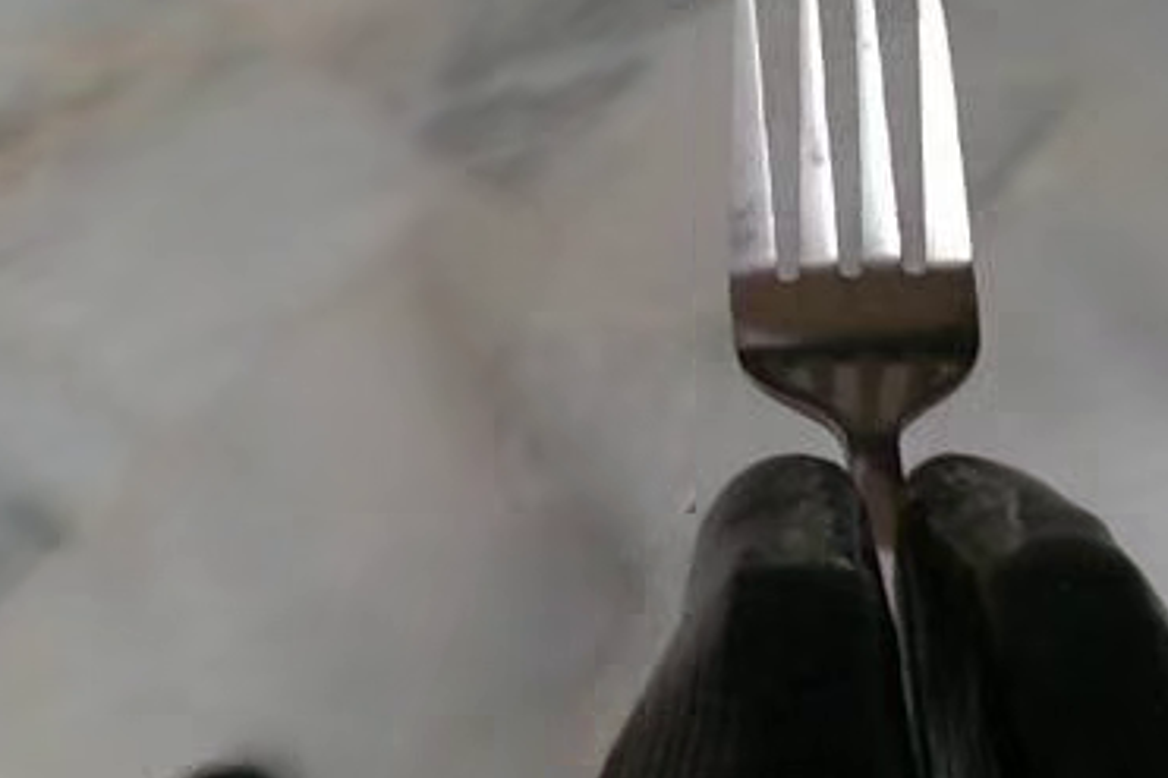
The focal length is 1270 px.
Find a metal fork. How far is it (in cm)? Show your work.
Pixel: (861, 335)
Edges: (730, 268), (971, 243)
Apparent size = √((971 − 730)² + (268 − 243)²) = 242 px
Actual size ≈ 2.2 cm
Distance = focal length × actual size ÷ apparent size = 1270 × 2.2 ÷ 242 = 11.5 cm
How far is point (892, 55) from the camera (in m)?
0.116
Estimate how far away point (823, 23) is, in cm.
11.7
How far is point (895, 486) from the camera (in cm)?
10.5
